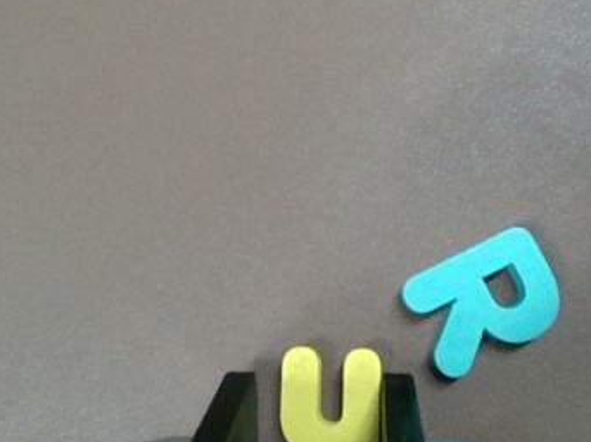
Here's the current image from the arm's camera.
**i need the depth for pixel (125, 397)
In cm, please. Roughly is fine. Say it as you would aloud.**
Seventeen centimetres.

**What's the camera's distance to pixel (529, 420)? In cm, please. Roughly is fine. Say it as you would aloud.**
Sixteen centimetres.

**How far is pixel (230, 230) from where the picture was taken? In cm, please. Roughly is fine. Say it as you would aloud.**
Seventeen centimetres.

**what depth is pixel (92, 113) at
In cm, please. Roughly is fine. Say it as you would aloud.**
Eighteen centimetres.

